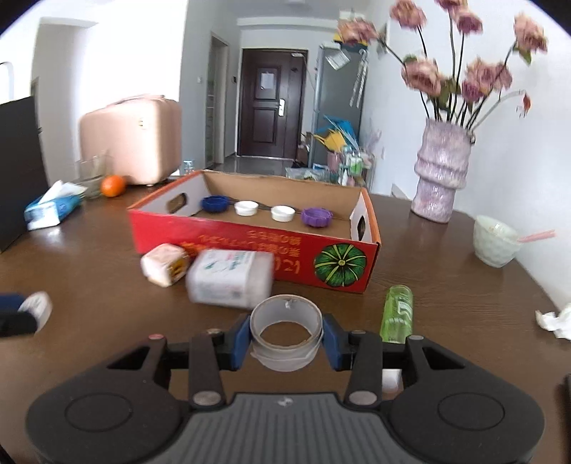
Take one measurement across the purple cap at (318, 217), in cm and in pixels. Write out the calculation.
True size ≈ 5.3 cm
Opposite edges: (301, 217), (332, 217)
Size in the image = 332 - 301 = 31 px
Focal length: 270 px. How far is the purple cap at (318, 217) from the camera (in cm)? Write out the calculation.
Depth = focal length * true size / size in the image = 270 * 5.3 / 31 = 46.2 cm
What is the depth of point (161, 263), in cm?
28.3
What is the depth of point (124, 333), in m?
0.226
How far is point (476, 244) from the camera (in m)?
0.426
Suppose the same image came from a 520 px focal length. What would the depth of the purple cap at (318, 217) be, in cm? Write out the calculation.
Depth = focal length * true size / size in the image = 520 * 5.3 / 31 = 88.9 cm
